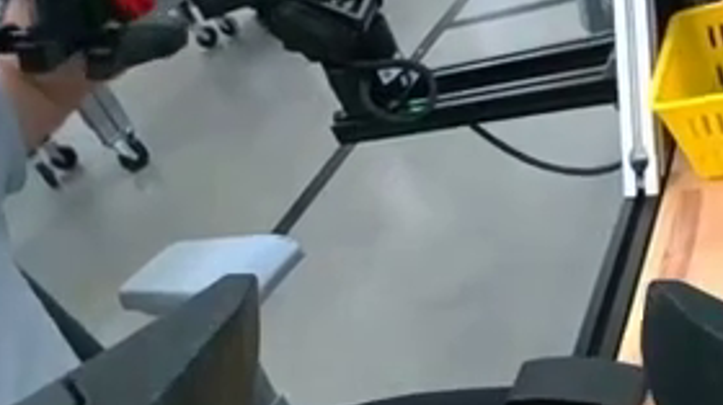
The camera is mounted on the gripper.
Camera distance of the point at [101, 290]? Give it in cm. Roughly is fine.
Answer: Maybe 249 cm.
Depth-wise, which is further back, the point at [695, 45] or the point at [228, 228]?
Answer: The point at [228, 228] is the more distant one.
Estimate depth: the point at [213, 83]. Give it in cm. Roughly is fine.
Answer: About 375 cm from the camera.
What's the as-the-crow-flies distance from the point at [695, 45] to the point at [231, 377]? Give it in cm. Roughly is fine.
Answer: Best guess: 47 cm.
What's the camera depth reading for the point at [231, 377]? Give it in cm. Roughly is fine.
Answer: It's 9 cm away.
If I'm looking through this camera, how far away is the point at [184, 171]? Give it in cm. Roughly is fine.
Answer: Close to 302 cm.
What's the range from the camera to the point at [445, 248]? Give it in cm. Roughly is fine.
Answer: Approximately 193 cm.
Estimate the distance that separates the point at [184, 171] and the point at [213, 83]. Give it in cm. Roughly is fine.
Answer: Somewhere around 84 cm.
